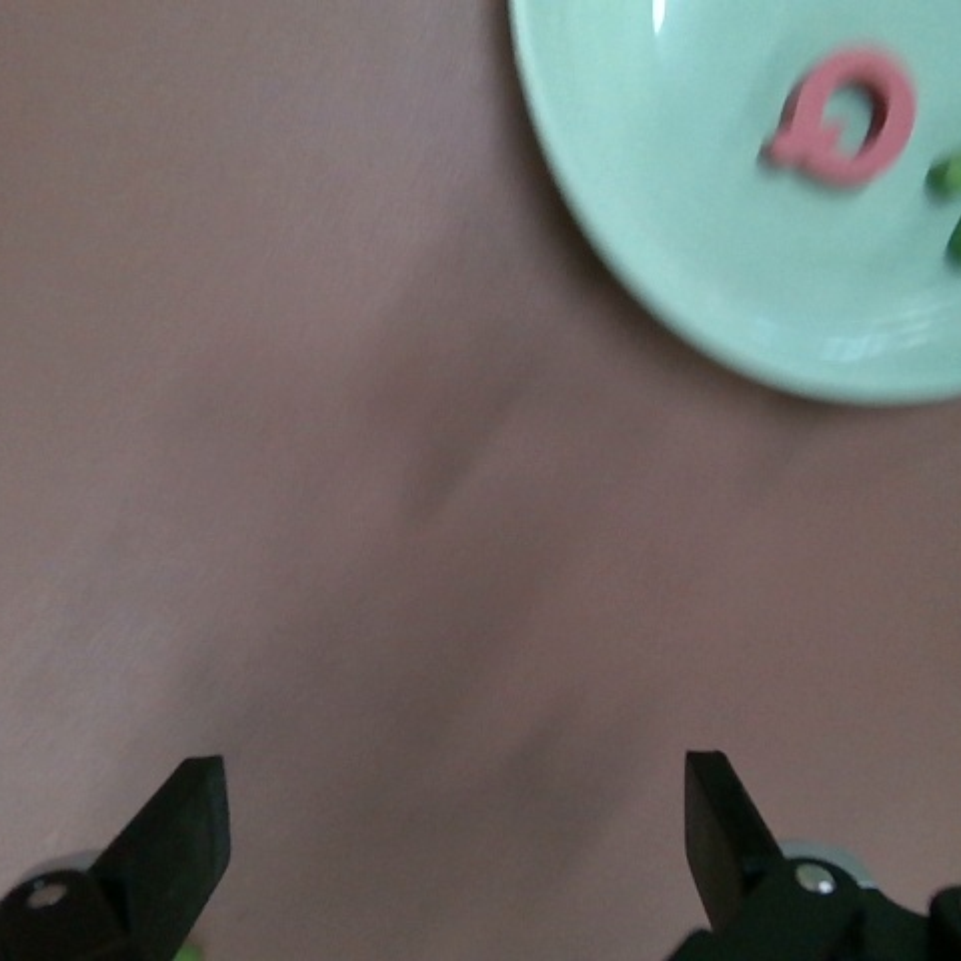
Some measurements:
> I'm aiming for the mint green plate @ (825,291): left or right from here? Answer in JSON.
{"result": "right"}
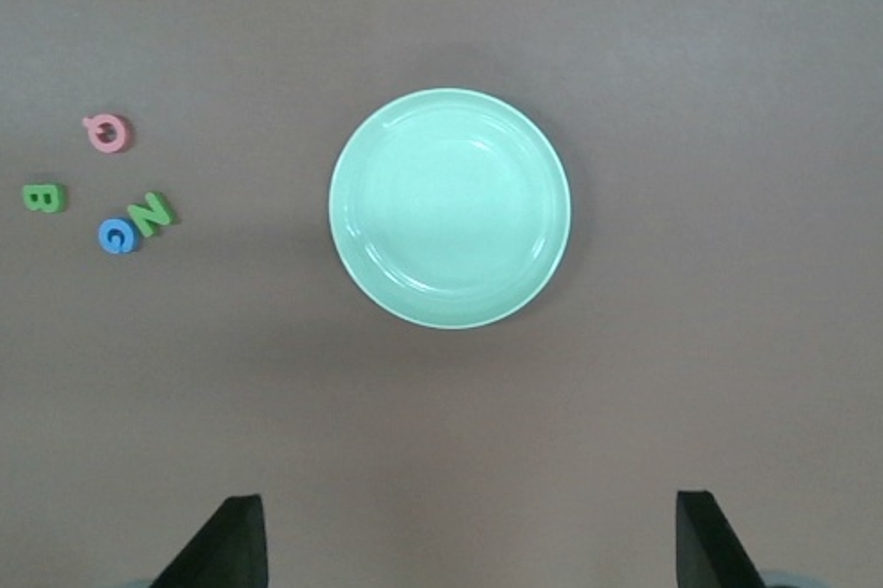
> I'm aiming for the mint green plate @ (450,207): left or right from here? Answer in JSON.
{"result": "left"}
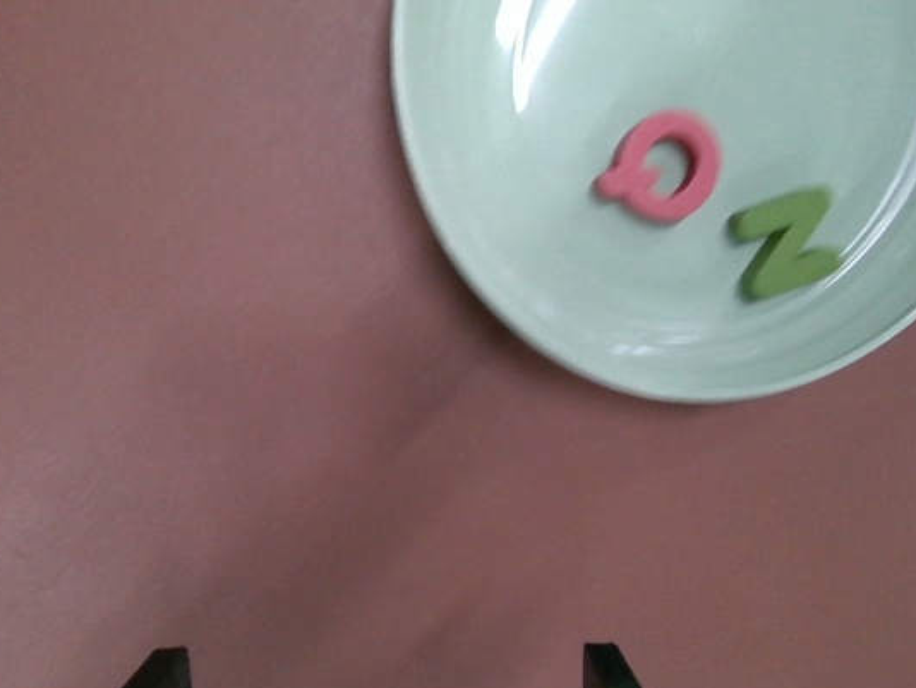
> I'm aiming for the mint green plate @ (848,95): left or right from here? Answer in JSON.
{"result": "right"}
